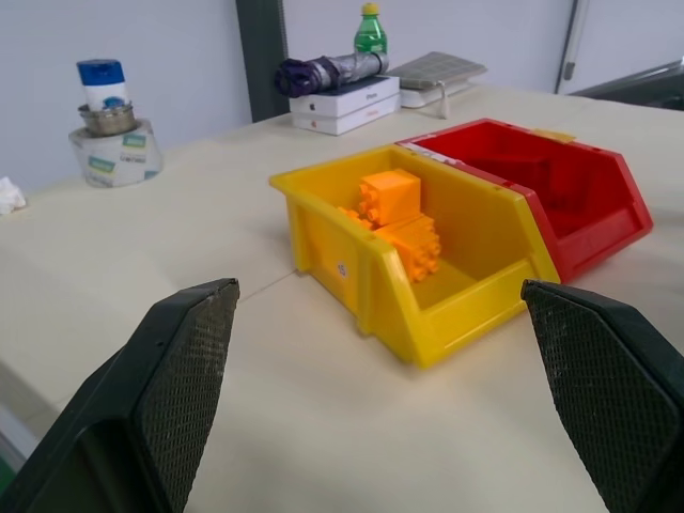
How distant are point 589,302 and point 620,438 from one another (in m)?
0.023

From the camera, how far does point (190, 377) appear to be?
0.238 feet

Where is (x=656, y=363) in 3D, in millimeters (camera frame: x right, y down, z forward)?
(47, 16, 62)

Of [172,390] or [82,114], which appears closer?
[172,390]

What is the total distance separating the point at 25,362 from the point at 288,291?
0.585 ft

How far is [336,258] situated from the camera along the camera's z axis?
284mm

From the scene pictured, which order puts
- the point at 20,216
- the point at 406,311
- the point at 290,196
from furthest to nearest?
the point at 20,216 → the point at 290,196 → the point at 406,311

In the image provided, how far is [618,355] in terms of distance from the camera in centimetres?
6.8

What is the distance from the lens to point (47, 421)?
0.234 meters

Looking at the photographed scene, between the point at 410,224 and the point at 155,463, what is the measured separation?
0.979 ft

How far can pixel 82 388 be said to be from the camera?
62 millimetres

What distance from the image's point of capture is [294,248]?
0.328m

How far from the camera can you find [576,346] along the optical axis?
0.262 ft

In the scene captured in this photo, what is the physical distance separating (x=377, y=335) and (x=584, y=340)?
19.3cm

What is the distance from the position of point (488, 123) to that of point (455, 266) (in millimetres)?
177

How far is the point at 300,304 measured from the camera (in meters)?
0.305

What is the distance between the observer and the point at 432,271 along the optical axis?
0.327m

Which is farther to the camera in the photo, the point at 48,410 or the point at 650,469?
the point at 48,410

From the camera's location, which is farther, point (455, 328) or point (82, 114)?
point (82, 114)

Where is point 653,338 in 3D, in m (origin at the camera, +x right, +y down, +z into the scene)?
(0.051, 0.013, 0.068)

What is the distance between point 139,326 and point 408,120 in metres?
0.690

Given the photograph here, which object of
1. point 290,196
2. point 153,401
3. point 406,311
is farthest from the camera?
point 290,196

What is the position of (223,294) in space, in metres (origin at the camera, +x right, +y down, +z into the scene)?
(-0.026, 0.008, 0.094)
